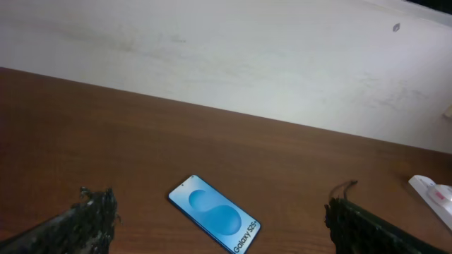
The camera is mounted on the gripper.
Relative to the gripper's current aim, how far over and up or down is the phone located at (233, 228)? Answer: 0.5 inches right, 9.6 inches down
How far does the hand need to go straight ahead to be even with the phone located at (233, 228)? Answer: 7.7 inches
